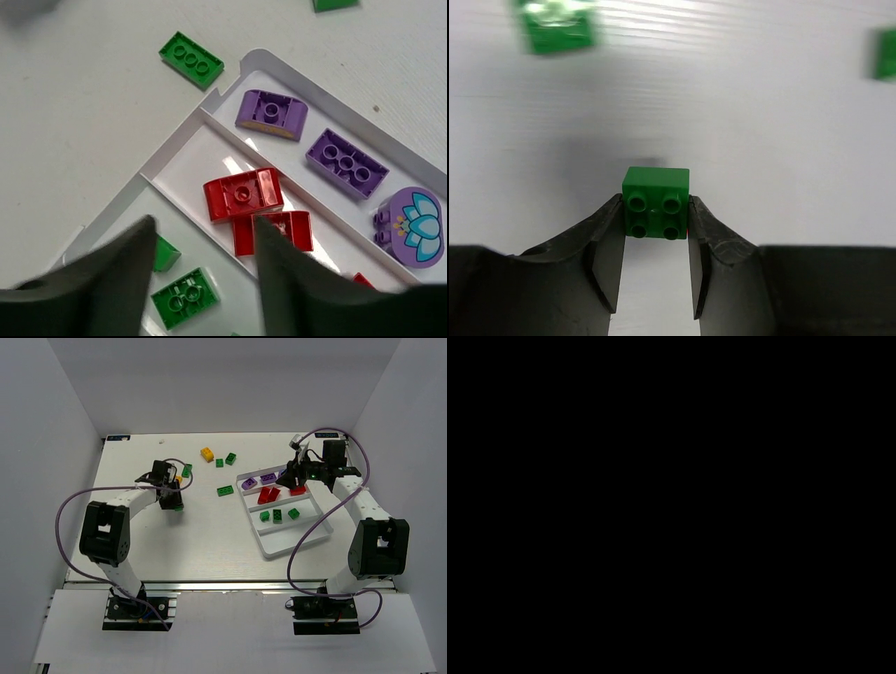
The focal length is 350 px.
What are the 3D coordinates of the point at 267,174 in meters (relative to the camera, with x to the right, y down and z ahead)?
(0.035, 0.006, 0.281)

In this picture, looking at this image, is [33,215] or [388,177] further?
[33,215]

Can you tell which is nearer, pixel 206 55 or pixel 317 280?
pixel 317 280

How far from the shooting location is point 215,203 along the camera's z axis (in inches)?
11.01

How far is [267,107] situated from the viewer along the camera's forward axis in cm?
32.0

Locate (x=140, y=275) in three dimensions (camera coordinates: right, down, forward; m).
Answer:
(-0.028, 0.037, 0.116)

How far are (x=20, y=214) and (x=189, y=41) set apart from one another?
0.812 ft

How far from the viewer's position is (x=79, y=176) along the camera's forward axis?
0.349m

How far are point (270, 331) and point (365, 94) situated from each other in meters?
0.291

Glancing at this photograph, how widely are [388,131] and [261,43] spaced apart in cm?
15.4

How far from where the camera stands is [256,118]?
32.7cm

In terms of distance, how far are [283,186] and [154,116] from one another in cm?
14.8

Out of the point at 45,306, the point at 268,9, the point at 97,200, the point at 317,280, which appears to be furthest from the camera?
the point at 268,9

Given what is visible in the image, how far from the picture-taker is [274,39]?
0.364 meters

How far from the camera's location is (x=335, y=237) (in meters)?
0.299

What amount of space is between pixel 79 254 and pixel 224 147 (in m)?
0.168

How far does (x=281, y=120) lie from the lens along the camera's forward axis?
32.3cm

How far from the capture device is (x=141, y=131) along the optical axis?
1.163ft

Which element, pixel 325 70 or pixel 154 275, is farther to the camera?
pixel 325 70

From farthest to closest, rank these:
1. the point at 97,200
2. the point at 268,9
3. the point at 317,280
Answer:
the point at 268,9 > the point at 97,200 > the point at 317,280

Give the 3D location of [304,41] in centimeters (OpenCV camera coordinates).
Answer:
(8.2, -12.8, 35.9)

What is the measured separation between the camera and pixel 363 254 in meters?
0.292

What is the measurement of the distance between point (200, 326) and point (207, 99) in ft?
0.659
